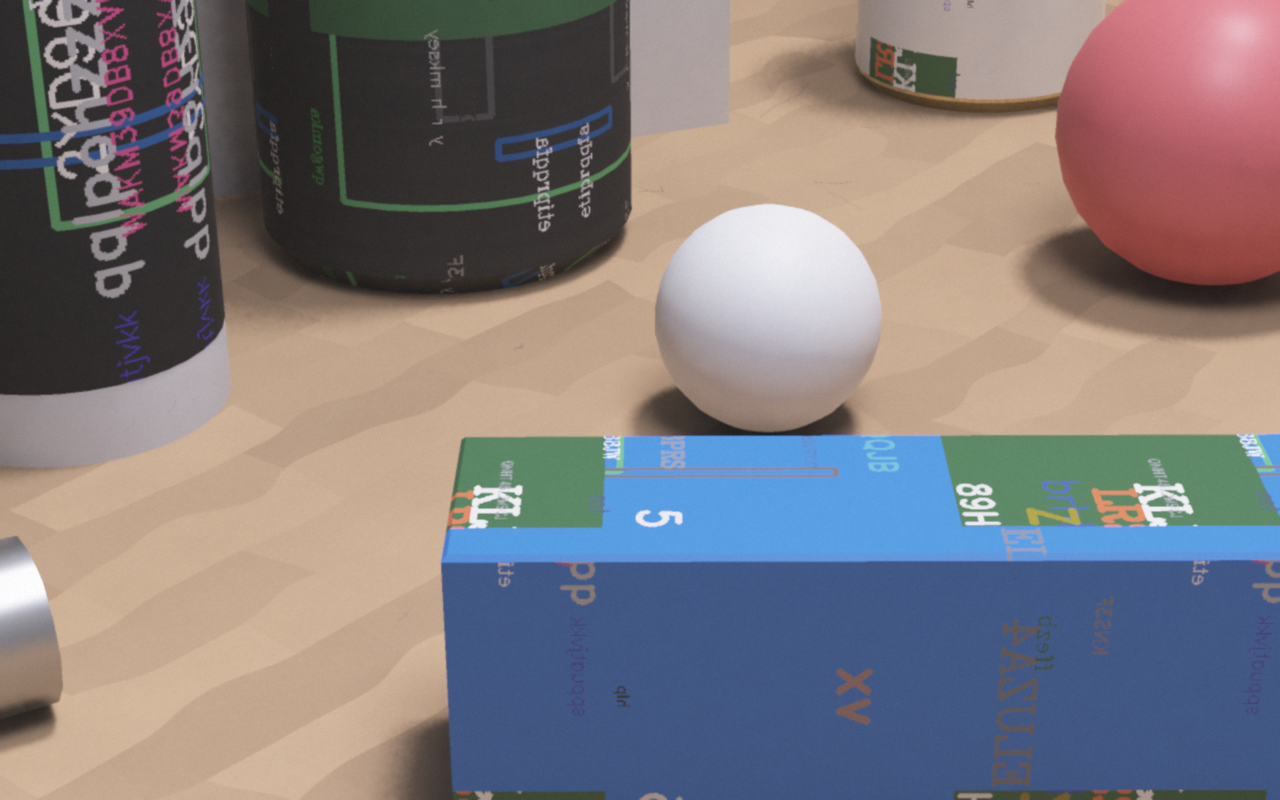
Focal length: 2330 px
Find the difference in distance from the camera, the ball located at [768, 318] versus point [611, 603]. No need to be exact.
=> About 11cm.
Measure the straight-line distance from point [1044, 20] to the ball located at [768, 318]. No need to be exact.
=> About 21cm.
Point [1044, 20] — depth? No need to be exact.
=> About 60cm.
